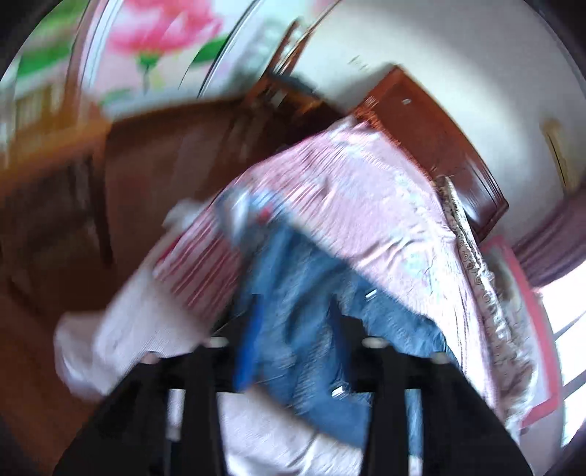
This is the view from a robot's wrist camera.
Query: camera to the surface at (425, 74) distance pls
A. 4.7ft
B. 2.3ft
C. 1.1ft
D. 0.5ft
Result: A
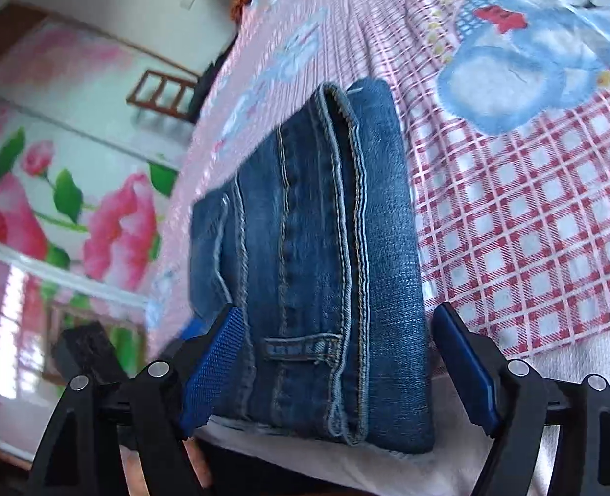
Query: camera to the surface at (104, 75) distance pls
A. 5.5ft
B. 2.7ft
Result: A
